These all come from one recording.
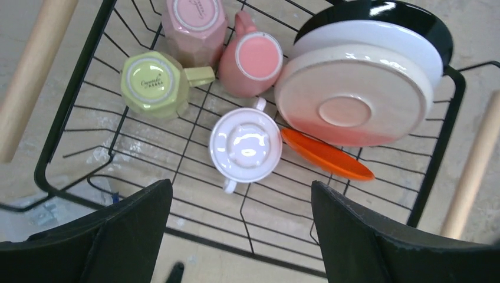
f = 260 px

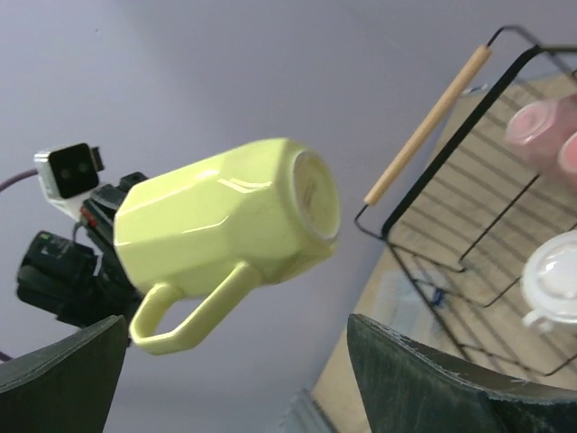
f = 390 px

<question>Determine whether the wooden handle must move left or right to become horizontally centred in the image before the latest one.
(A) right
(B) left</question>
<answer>A</answer>
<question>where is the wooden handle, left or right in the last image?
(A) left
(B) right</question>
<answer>B</answer>
